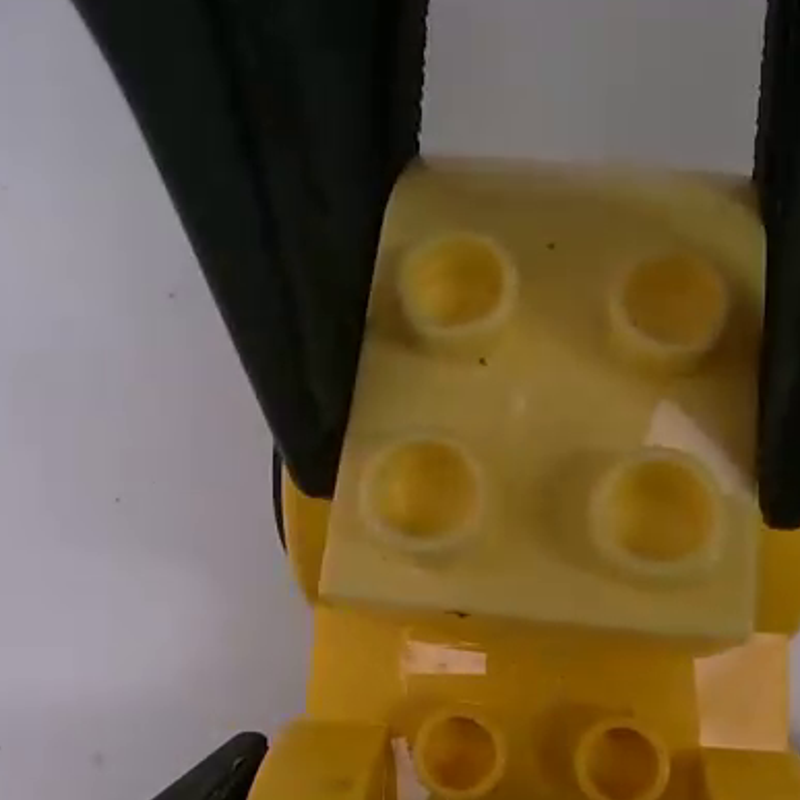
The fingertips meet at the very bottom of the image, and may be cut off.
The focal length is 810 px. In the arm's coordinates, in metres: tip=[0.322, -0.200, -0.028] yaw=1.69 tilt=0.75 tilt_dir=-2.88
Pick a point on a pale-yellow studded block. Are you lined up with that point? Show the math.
Pale-yellow studded block: pixel (548, 462)
Where the gripper would land if lowered vertically: (526, 782)
Offset right in the picture ≈ 0.006 m
Offset up in the picture ≈ 0.026 m
Picture right, in the arm's axes = (cos(yaw), sin(yaw)) = (cos(1.69), sin(1.69)) = (-0.119, 0.993)
Picture up, in the arm's axes = (-sin(yaw), cos(yaw)) = (-0.993, -0.119)
Move = offset right × picture right + offset up × picture up = 0.006 × (-0.119, 0.993) + 0.026 × (-0.993, -0.119) = (-0.027, 0.003) m
Target = tip + move = (0.322, -0.200) + (-0.027, 0.003) = (0.295, -0.197) m
Length of the move = √((-0.027)² + 0.003²) = 0.027 m
Lined up (within 0.02 m)? 0.027 ≥ 0.02, so no
